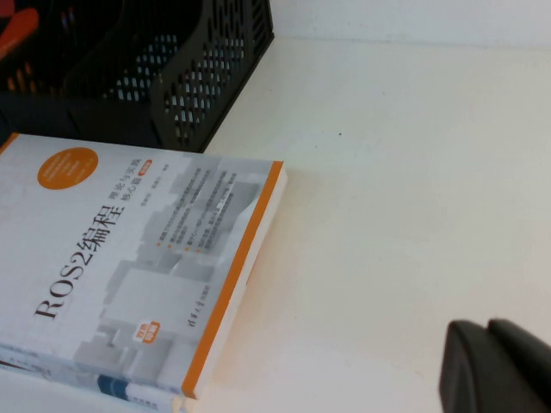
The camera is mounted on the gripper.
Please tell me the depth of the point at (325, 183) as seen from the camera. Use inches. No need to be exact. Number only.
18

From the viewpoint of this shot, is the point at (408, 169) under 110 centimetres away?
Yes.

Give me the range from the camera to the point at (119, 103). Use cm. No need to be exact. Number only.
43

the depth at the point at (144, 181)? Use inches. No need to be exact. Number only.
17

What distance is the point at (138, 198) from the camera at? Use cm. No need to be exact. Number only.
42

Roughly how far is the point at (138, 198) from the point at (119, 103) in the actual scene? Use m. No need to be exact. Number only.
0.08

